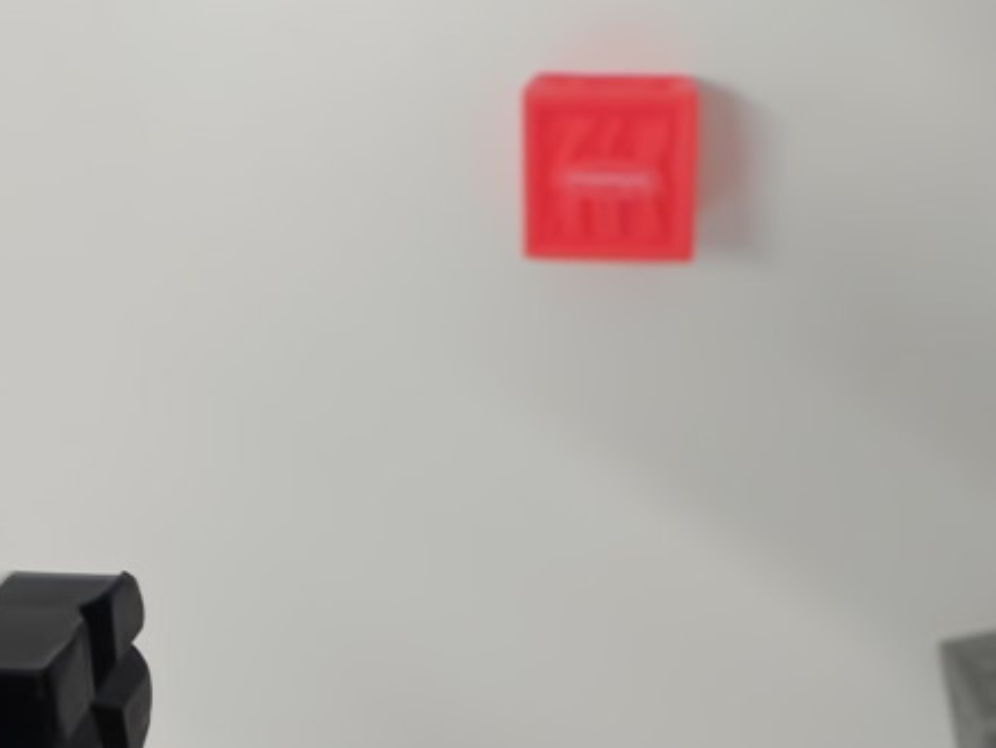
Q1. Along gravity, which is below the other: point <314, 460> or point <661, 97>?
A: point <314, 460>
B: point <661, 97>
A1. A

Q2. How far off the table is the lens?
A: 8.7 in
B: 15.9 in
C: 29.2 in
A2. B

